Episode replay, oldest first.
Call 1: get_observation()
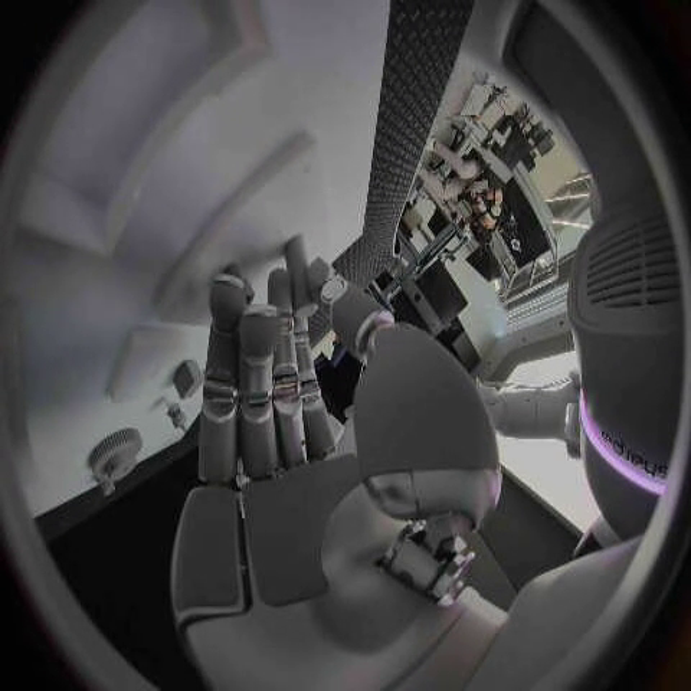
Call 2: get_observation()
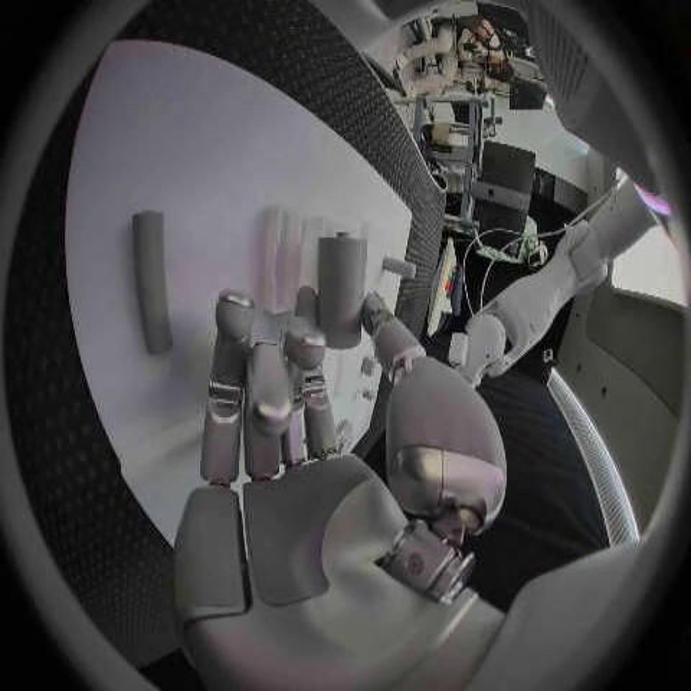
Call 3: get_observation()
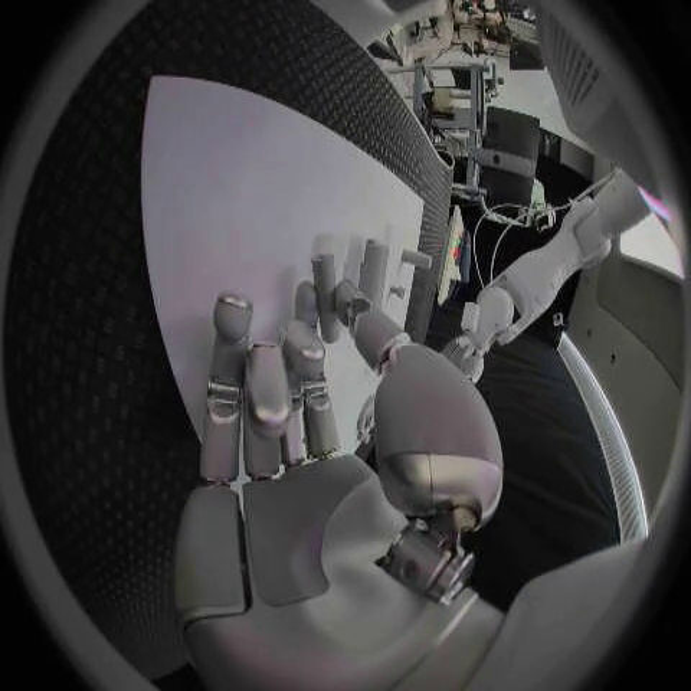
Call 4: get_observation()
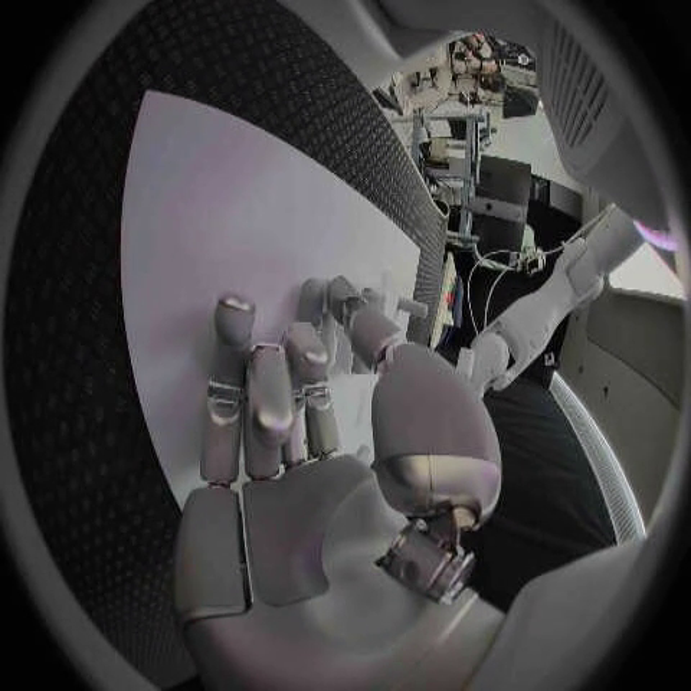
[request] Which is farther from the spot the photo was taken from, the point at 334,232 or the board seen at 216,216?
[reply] The point at 334,232
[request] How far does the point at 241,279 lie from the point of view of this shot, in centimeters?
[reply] Around 9.1 cm
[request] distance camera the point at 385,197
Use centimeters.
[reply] Around 19.6 cm
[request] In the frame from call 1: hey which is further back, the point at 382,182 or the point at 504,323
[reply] The point at 504,323
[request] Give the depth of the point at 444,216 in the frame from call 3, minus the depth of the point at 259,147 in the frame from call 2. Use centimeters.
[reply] 38.0 cm
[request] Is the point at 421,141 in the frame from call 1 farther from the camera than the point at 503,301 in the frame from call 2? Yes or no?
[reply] No
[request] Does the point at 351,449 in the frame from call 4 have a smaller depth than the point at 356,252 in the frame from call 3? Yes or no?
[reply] No
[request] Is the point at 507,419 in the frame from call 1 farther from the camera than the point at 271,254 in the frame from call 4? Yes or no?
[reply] Yes
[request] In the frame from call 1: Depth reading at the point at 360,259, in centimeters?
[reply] Around 31.7 cm
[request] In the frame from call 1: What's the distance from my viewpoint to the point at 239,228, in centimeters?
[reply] Around 8.3 cm
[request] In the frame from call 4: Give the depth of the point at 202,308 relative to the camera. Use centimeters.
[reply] Around 7.8 cm
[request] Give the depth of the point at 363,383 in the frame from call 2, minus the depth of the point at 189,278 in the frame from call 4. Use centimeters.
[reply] 24.0 cm
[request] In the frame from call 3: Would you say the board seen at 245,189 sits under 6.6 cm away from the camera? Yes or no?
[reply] No
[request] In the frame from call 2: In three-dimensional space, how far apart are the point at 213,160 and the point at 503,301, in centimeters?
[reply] Around 47.2 cm
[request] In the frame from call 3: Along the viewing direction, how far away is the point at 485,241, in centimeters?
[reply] Around 158.9 cm
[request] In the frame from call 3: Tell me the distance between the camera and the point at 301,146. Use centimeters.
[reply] Around 10.0 cm
